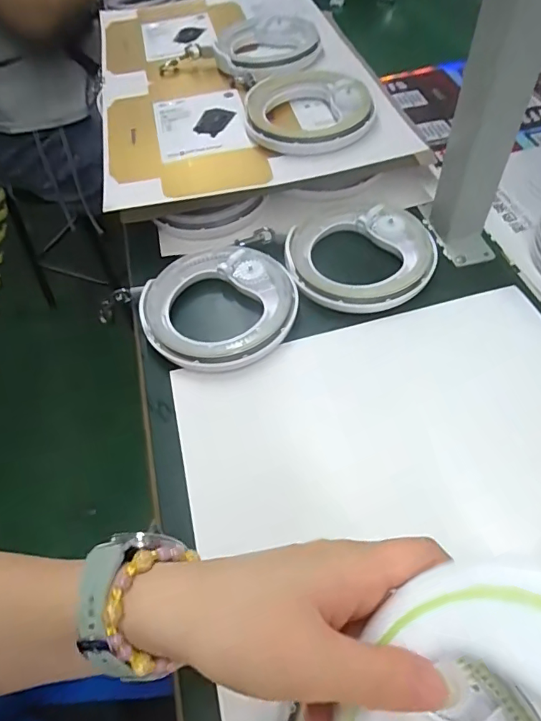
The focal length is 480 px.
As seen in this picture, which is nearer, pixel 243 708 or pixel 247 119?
pixel 243 708

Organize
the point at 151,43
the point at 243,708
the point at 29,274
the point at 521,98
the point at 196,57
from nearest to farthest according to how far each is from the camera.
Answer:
1. the point at 243,708
2. the point at 521,98
3. the point at 196,57
4. the point at 151,43
5. the point at 29,274

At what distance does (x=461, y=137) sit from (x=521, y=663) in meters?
0.366

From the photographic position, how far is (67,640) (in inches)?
8.62

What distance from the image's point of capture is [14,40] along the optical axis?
0.811m

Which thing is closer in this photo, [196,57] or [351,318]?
[351,318]

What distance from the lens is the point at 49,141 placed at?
0.970 m

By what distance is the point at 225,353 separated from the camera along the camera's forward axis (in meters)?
0.377

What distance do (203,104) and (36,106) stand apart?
554 millimetres

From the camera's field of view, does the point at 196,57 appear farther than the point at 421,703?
Yes

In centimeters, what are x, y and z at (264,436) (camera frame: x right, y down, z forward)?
(-0.5, 5.9, 37.1)

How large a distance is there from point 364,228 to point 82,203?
847mm

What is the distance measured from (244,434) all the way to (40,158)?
2.981 feet

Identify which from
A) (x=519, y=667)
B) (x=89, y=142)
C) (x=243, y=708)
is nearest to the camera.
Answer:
(x=519, y=667)

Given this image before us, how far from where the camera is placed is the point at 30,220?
1.491 metres

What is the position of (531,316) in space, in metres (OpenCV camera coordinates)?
(0.219, -0.037, 0.399)

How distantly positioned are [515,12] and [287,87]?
0.849 ft

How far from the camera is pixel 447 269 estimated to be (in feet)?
1.406

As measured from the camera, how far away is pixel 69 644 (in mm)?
221

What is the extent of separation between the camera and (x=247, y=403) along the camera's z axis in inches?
14.98

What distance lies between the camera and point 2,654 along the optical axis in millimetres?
235

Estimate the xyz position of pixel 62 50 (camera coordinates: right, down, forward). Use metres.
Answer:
(-0.387, -0.577, 0.886)

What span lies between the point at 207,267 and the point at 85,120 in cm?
71.4
